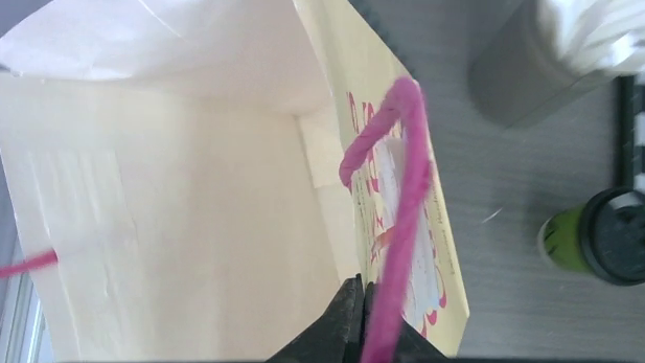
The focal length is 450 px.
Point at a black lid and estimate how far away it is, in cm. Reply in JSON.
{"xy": [626, 229], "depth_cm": 39.7}
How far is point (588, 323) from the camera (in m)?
0.51
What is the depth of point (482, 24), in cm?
52.0
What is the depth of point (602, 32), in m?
0.31
